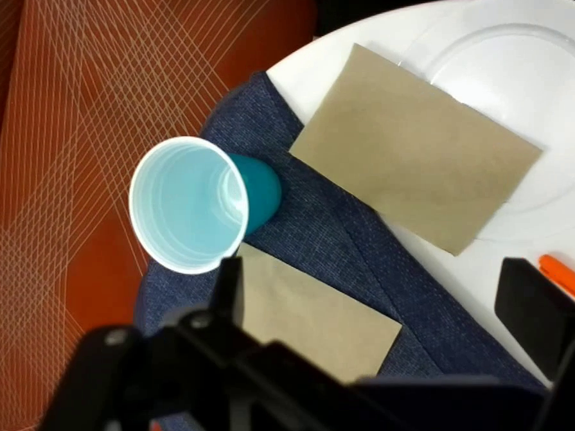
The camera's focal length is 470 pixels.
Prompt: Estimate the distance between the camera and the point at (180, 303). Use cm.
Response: 48.5 cm

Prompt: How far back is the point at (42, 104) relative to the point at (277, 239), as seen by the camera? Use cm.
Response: 39.6 cm

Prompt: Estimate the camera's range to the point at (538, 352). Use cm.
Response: 13.5 cm

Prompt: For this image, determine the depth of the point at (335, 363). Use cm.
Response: 43.3 cm

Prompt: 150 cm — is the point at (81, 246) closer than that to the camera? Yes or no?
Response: yes

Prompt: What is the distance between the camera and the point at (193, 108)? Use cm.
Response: 74.0 cm

